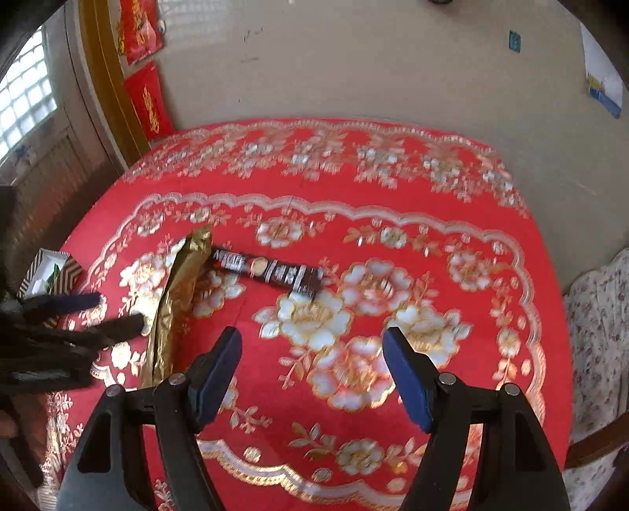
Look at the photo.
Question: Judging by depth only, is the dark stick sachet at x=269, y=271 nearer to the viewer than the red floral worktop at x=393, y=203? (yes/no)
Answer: yes

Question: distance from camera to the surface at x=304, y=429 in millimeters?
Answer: 138

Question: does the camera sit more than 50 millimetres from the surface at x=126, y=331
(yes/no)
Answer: yes

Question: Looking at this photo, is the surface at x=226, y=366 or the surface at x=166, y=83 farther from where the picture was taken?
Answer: surface at x=166, y=83

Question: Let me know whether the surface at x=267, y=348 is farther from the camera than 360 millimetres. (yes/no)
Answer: no

